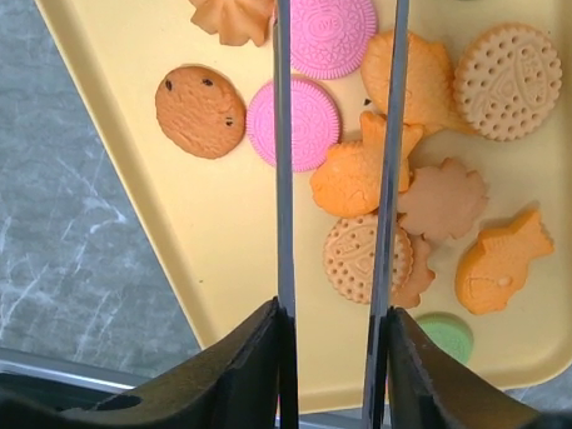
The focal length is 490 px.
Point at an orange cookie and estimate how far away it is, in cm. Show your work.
Location: (510, 71)
Edge pixels: (468, 122), (548, 42)
Size in pixels = √((548 − 468)² + (122 − 42)²) = 113 px
Physical size ≈ 4.6 cm
Depth = focal length × physical size ÷ size in pixels = 490 × 4.6 ÷ 113 = 19.9 cm
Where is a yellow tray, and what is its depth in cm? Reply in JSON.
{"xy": [120, 28], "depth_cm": 21.8}
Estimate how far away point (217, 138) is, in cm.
23.5
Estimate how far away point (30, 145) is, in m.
0.252
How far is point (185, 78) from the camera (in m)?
0.222
